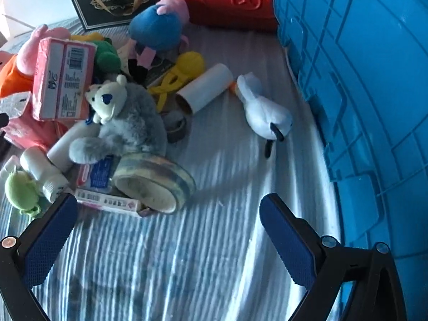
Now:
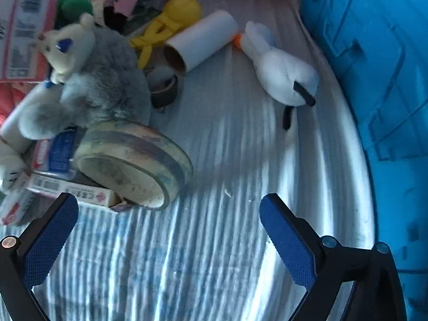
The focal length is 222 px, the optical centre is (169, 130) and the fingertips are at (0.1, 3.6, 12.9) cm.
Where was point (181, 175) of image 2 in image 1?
[188, 191]
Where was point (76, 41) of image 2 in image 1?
[114, 95]
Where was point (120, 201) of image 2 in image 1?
[145, 208]
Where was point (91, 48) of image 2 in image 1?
[124, 100]
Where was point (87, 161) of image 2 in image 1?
[121, 180]
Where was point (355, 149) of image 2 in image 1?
[323, 171]
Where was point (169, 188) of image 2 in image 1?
[179, 198]
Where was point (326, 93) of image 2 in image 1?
[303, 127]
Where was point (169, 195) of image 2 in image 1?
[179, 204]
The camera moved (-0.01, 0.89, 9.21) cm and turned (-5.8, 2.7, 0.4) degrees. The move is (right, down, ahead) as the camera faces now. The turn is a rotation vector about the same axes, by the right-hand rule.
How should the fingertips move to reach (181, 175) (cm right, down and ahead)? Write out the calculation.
Same point in image 1: (188, 191)
Lens distortion: small
With the camera's turn undone = (188, 191) rotated by (5.8, -2.7, -0.4) degrees = (178, 167)
Disparity in y = 167 - 175 = -8 px, too small to triangulate
Depth by eye ~ 18.0 cm
Right of the camera ~ 1.0 cm
Down from the camera ~ 3.8 cm
From the fingertips = (right, down, depth) - fingertips = (1.0, 3.8, 18.0) - (0.1, 3.6, 12.9) = (0.9, 0.2, 5.1) cm
Between the fingers? no
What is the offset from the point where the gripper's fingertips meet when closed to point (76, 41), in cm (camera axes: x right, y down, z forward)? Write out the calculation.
Same point in image 1: (114, 95)
Lens distortion: too large to triangulate
Depth by eye ~ 17.3 cm
Right of the camera ~ -8.3 cm
Down from the camera ~ -7.9 cm
From the fingertips = (right, down, depth) - fingertips = (-8.3, -7.9, 17.3) - (0.1, 3.6, 12.9) = (-8.4, -11.5, 4.4) cm
Between the fingers? no
